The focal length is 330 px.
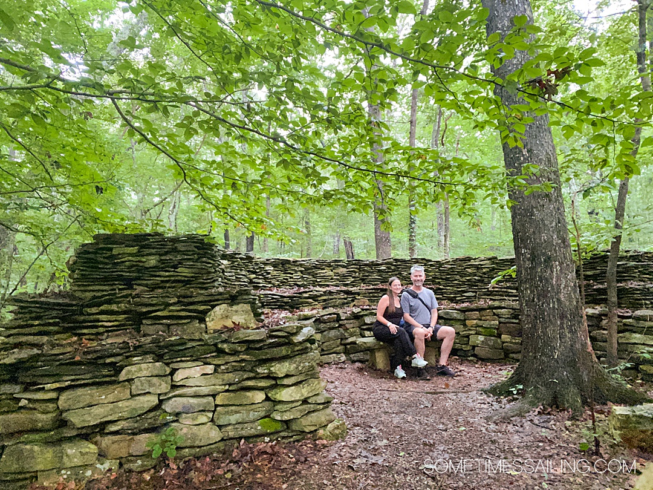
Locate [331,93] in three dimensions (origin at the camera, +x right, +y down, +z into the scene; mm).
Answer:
(40, -1175, 2598)

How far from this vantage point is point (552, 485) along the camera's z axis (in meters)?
2.35

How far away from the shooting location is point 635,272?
17.1 ft

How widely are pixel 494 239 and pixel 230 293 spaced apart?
14363 mm

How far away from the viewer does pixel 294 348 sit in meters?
3.38

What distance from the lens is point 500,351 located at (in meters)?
5.47

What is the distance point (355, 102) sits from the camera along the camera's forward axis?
2.76m

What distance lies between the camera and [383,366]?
518cm

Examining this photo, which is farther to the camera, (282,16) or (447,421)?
(447,421)

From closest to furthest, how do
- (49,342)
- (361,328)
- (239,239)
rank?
1. (49,342)
2. (361,328)
3. (239,239)

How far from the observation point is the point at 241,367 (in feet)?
10.5

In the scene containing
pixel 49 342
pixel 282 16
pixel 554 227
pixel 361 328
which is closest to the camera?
pixel 282 16

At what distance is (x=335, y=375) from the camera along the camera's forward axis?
489 cm

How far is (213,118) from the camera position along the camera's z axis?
8.95 feet

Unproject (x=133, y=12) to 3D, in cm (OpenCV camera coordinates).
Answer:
(-138, -166, 239)

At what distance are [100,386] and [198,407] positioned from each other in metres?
0.83

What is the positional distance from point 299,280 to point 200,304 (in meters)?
3.65

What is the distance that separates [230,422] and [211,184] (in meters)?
2.28

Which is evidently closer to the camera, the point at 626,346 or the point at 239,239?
the point at 626,346

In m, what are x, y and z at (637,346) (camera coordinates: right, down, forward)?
(3.86, 1.26, 4.15)

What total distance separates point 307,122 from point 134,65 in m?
1.54

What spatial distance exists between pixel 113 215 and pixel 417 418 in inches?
172

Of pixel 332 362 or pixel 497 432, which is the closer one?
pixel 497 432
